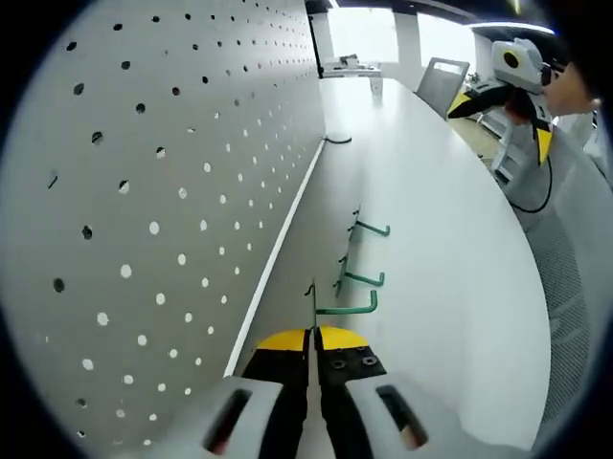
[request] How much distance separates the camera from the spot at (x=376, y=334)?
[A] 148 mm [B] 71 mm
[reply] A
[request] Find the depth of the spot at (x=374, y=72).
[A] 3341 mm [B] 1602 mm [C] 4824 mm [D] 2313 mm
[reply] D
[request] Which object has the greater depth, the spot at (x=332, y=359) or the spot at (x=311, y=213)?
[A] the spot at (x=332, y=359) [B] the spot at (x=311, y=213)
[reply] B
[request] Compute the depth of the spot at (x=156, y=287) in camera coordinates.
[A] 78 mm [B] 17 mm [C] 37 mm [D] 8 mm
[reply] A
[request] How far from the spot at (x=272, y=65) is the spot at (x=376, y=334)?
[A] 147 mm [B] 274 mm
[reply] B
[request] How far off is the spot at (x=272, y=65) from whoever took this picture?
[A] 152 mm [B] 242 mm [C] 383 mm [D] 96 mm
[reply] A
